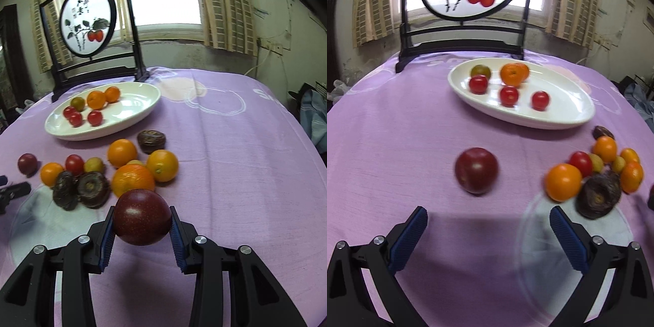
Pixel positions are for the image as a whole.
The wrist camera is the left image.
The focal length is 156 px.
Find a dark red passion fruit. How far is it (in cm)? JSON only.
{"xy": [142, 217], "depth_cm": 9.3}
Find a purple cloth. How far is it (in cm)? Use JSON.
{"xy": [242, 163], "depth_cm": 17.9}
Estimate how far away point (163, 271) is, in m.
0.116
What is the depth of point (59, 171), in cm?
19.0
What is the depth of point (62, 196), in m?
0.155
